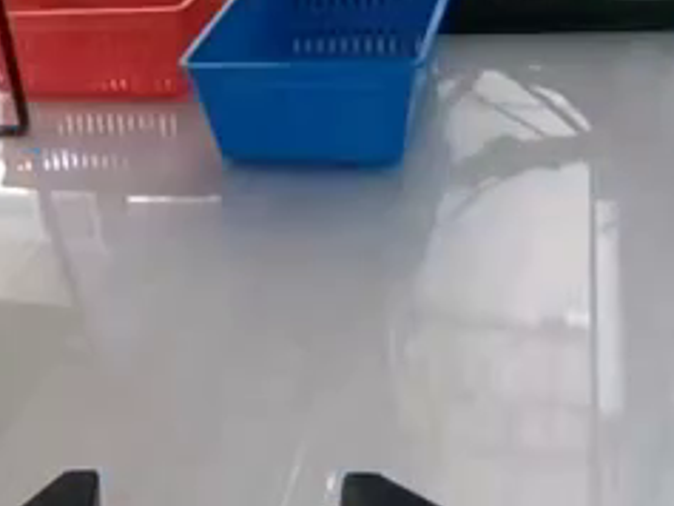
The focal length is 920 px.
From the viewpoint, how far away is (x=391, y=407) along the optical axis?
32.2 centimetres

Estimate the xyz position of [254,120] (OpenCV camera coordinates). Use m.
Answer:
(-0.041, -0.062, 0.449)

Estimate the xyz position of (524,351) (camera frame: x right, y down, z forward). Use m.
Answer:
(0.065, 0.036, 0.347)

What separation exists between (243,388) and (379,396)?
48 millimetres

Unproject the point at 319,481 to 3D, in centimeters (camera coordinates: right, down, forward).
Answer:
(-0.6, 7.3, 29.4)

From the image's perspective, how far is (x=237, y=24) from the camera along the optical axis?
1.672 feet

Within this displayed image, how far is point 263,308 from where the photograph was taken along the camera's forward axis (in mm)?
373

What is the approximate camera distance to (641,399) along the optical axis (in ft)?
1.06

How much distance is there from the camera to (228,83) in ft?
1.44

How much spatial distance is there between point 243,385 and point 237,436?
26 mm

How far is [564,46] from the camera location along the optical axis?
0.57 m

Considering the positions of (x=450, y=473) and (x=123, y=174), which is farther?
(x=123, y=174)

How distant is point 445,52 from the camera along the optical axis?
0.58m

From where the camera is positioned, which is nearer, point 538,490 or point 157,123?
point 538,490

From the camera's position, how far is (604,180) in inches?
17.43

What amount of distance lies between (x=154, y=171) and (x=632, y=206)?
22.3 cm

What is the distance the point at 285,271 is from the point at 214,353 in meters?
0.06

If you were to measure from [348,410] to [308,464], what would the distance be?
29 mm

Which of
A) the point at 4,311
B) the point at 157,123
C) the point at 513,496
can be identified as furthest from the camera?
the point at 157,123

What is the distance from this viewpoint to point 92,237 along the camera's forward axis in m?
0.43

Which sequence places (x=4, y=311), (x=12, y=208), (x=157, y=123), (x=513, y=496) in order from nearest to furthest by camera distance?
(x=513, y=496) → (x=4, y=311) → (x=12, y=208) → (x=157, y=123)

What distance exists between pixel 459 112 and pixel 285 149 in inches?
4.11

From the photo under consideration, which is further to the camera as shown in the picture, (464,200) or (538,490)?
(464,200)
